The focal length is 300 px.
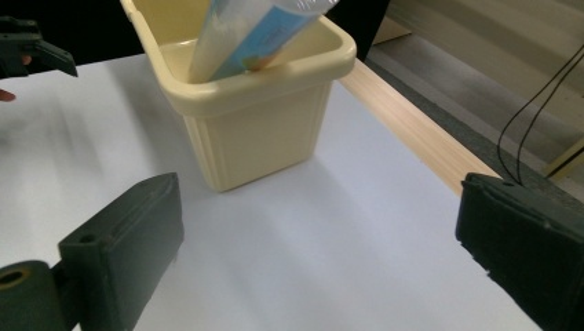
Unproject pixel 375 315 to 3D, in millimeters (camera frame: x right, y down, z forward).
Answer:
(75, 134, 267)

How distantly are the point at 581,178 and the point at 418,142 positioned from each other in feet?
4.429

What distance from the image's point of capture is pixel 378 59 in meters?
1.755

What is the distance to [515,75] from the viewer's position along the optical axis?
1227 millimetres

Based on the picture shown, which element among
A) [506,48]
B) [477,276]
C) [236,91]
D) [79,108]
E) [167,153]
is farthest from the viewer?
[506,48]

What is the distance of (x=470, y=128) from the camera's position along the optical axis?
142.7cm

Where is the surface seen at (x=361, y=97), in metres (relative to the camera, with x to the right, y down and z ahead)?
(0.117, -0.113, 0.498)

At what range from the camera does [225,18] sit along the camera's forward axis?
181 millimetres

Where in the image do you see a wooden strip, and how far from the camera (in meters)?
(413, 130), 0.459 meters

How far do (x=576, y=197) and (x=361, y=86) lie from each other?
1.278 m

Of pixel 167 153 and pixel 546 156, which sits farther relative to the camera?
pixel 546 156

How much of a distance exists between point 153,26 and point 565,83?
140.2cm

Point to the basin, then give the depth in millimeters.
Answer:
(255, 124), 269 millimeters

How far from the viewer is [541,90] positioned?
1.168 m

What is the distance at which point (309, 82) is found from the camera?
0.798 ft

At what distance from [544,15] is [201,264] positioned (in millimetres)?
1417

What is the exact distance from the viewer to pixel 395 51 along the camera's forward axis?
1820mm

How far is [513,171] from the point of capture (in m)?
1.264

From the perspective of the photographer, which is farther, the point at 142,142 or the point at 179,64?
the point at 179,64
